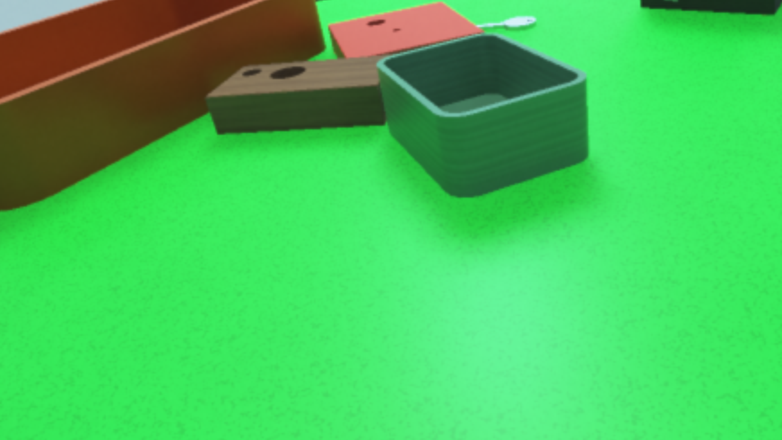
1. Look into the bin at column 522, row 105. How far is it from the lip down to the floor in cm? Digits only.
3.1
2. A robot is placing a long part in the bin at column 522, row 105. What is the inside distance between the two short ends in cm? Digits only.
8.6
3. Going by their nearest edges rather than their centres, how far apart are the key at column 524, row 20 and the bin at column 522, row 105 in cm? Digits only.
11.9
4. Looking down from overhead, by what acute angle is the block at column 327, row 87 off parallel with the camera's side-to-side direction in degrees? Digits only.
14
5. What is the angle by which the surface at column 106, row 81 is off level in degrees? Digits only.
90
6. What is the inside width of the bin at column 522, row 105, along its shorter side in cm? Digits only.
5.8
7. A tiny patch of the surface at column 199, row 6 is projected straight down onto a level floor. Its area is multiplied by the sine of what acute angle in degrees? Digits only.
0
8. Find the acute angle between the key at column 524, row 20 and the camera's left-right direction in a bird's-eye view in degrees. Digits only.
22
